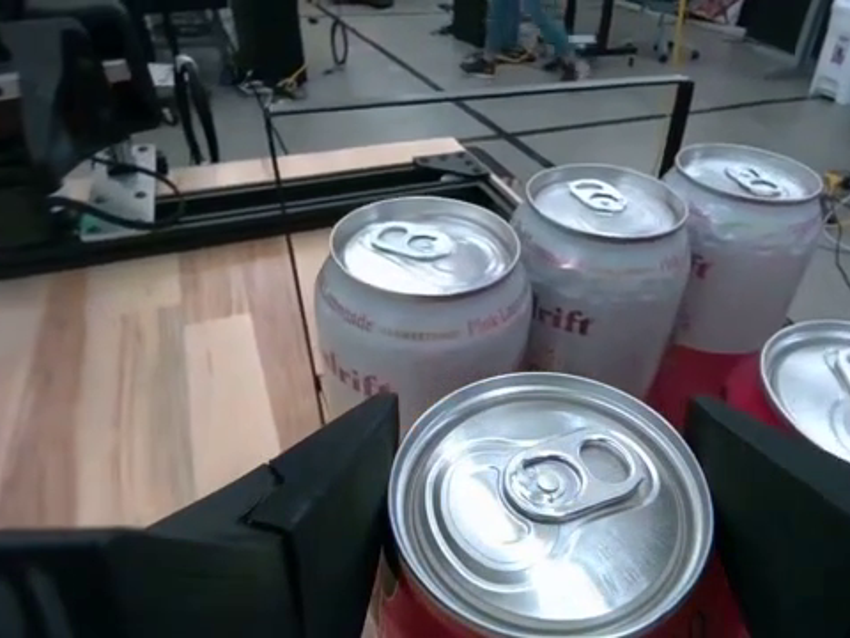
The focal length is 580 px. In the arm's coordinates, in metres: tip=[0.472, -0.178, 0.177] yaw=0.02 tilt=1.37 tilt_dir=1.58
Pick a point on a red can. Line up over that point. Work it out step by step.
Red can: at (548, 488)
Spot straight below the gripper: (545, 420)
Error right in the picture ≈ -0.001 m
Error up in the picture ≈ -0.019 m
Picture right, in the arm's axes = (cos(yaw), sin(yaw)) = (cos(0.02), sin(0.02)) = (1.000, 0.020)
Picture up, in the arm's axes = (-sin(yaw), cos(yaw)) = (-0.020, 1.000)
Move = error right × picture right + error up × picture up = -0.001 × (1.000, 0.020) + (-0.019) × (-0.020, 1.000) = (-0.001, -0.019) m
New position = tip + move = (0.472, -0.178) + (-0.001, -0.019) = (0.471, -0.197) m
Length of the move = √((-0.001)² + (-0.019)²) = 0.019 m
Lined up before the move (within 0.02 m)? 0.019 < 0.02, so yes
